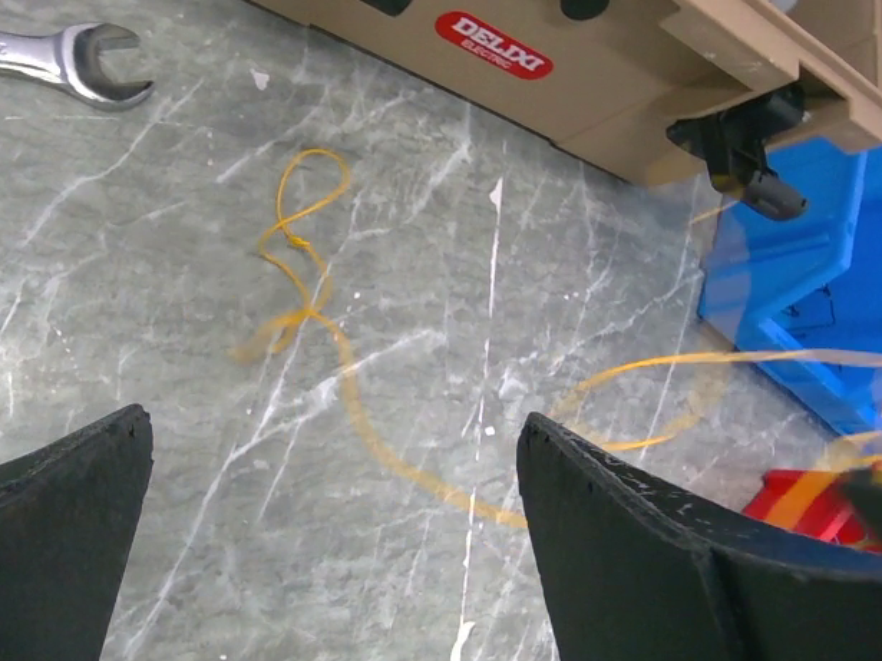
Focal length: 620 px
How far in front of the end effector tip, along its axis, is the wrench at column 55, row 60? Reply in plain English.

The fingertips would come level with the wrench at column 55, row 60 after a forward move of 0.22 m.

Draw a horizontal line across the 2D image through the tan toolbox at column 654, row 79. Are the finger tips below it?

Yes.

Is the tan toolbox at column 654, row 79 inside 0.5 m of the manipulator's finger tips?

Yes

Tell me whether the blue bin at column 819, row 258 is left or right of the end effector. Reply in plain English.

To line up with the blue bin at column 819, row 258, the gripper must shift right.

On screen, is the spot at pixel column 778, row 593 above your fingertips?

No.

